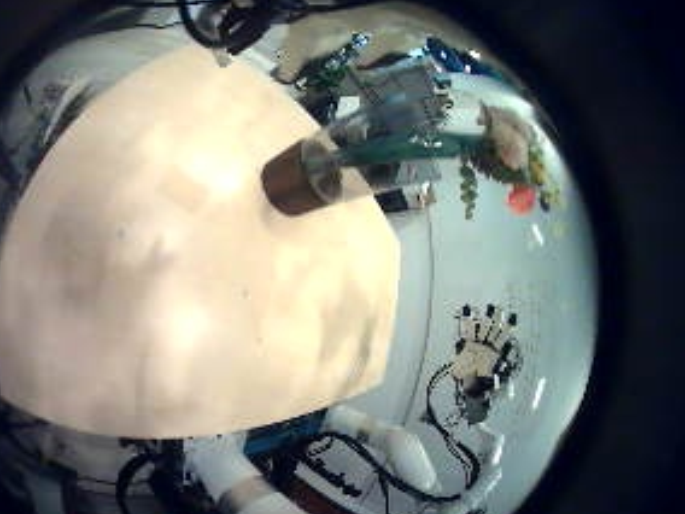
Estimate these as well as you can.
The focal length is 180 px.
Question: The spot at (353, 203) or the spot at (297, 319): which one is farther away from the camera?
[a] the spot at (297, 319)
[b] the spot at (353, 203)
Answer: [b]

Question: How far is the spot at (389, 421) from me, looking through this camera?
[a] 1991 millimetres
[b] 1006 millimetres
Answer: [b]

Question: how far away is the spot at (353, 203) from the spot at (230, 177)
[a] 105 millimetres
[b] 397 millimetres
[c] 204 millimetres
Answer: [b]

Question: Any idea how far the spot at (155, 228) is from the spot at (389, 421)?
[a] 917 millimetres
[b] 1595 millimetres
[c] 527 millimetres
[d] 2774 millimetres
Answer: [b]

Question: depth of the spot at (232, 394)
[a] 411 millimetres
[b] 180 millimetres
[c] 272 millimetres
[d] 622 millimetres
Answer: [b]

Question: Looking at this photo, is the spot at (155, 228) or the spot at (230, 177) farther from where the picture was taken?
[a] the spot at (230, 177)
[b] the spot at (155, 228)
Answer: [a]

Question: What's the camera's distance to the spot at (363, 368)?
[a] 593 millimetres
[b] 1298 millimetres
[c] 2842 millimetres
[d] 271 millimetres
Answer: [a]

